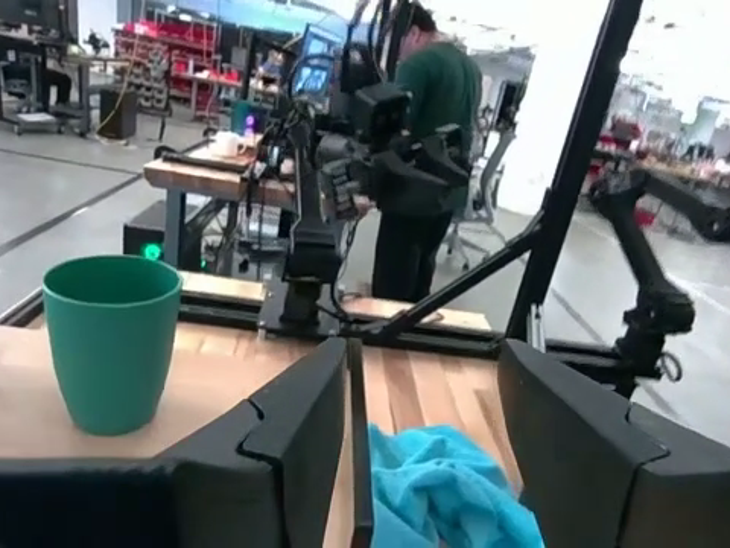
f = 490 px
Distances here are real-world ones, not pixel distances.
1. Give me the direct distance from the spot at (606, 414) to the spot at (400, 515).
About 42 centimetres.
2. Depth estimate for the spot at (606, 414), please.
About 7 centimetres.
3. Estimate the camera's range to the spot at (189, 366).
About 41 centimetres.
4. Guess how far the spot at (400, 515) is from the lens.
About 44 centimetres.
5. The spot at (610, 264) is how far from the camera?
About 440 centimetres.
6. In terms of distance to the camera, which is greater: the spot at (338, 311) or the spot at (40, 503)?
The spot at (338, 311).
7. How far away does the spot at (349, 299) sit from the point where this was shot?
About 93 centimetres.
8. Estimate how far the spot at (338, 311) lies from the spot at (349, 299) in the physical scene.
About 12 centimetres.
